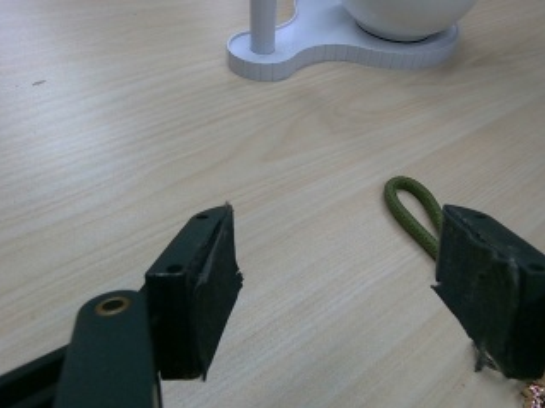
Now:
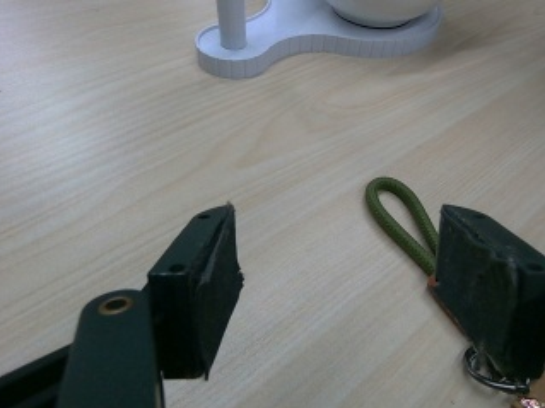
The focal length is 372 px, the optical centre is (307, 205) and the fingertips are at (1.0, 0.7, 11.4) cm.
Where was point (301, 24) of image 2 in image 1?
[326, 35]
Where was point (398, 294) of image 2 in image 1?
[414, 284]
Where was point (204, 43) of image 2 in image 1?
[234, 47]
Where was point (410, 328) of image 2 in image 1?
[425, 315]
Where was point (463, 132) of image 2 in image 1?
[478, 141]
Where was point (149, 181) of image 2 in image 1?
[179, 169]
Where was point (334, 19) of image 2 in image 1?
[357, 32]
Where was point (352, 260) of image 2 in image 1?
[371, 250]
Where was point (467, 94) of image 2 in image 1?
[482, 107]
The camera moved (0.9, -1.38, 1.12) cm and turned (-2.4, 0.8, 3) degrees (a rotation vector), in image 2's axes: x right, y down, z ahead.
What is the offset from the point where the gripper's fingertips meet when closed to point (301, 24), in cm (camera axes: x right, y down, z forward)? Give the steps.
Match in image 1: (326, 35)
Lens distortion: small
Without the rotation = (326, 35) rotated by (2.4, -0.8, -3) degrees = (312, 15)
Disparity in x = 312 - 301 = 11 px
Pixels from centre = 312 - 307 = 5 px
Depth = (focal length * move right - pixels from centre * move ahead) / disparity = (372 * 0.9 - 5 * 1.12) / 11 = (334.8 - 5.6) / 11 = 329.2 / 11 = 29.9 cm
Right of the camera = (x - centre x) * depth / focal length = (301 - 307) * 29.9 / 372 = -0.5 cm
Down from the camera = (y - centre y) * depth / focal length = (24 - 205) * 29.9 / 372 = -14.5 cm
Offset = (right, down, depth) - fingertips = (-0.5, -14.5, 29.9) - (1.0, 0.7, 11.4) = (-1.5, -15.2, 18.5) cm
Would closing now pinch that exact spot? no
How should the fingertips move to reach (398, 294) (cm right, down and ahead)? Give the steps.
Match in image 1: (414, 284)
Lens distortion: small
Without the rotation = (414, 284) rotated by (2.4, -0.8, -3) degrees = (411, 262)
Disparity in y = 262 - 294 = -32 px
Pixels from centre = 262 - 205 = 57 px
Depth = (focal length * move down - pixels from centre * move ahead) / disparity = (372 * (-1.38) - 57 * 1.12) / (-32) = (-513.36 - 63.84) / (-32) = -577.2 / (-32) = 18.0 cm
Right of the camera = (x - centre x) * depth / focal length = (398 - 307) * 18.0 / 372 = 4.4 cm
Down from the camera = (y - centre y) * depth / focal length = (294 - 205) * 18.0 / 372 = 4.3 cm
Offset = (right, down, depth) - fingertips = (4.4, 4.3, 18.0) - (1.0, 0.7, 11.4) = (3.4, 3.6, 6.6) cm
Would closing now pinch that exact spot? no
